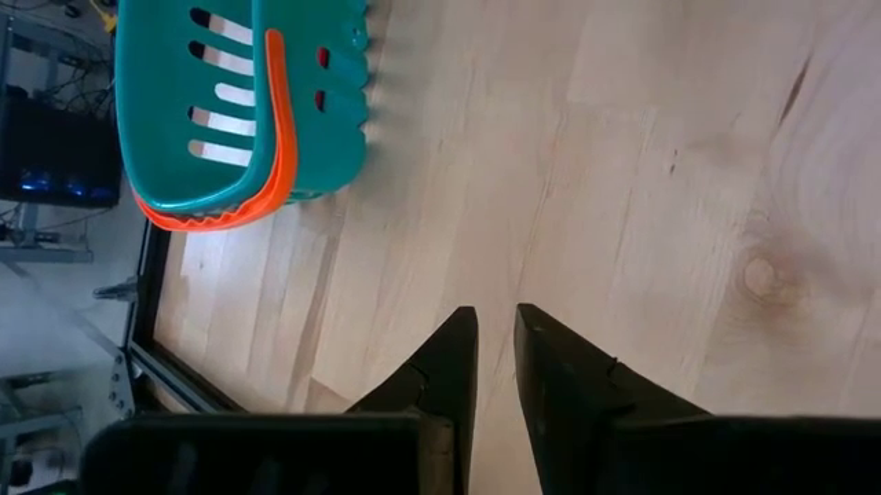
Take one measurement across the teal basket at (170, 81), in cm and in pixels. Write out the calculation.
Real size: about 16.9 cm
Edges: (117, 107), (366, 107)
Apparent size = 366 - 117 = 249 px
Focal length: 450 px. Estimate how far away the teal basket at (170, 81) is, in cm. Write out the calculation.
Depth = focal length * real size / apparent size = 450 * 16.9 / 249 = 30.5 cm
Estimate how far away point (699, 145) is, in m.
0.20
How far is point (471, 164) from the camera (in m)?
0.27
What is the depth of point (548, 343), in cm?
8.2
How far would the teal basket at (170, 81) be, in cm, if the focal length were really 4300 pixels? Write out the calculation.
Depth = focal length * real size / apparent size = 4300 * 16.9 / 249 = 291.8 cm
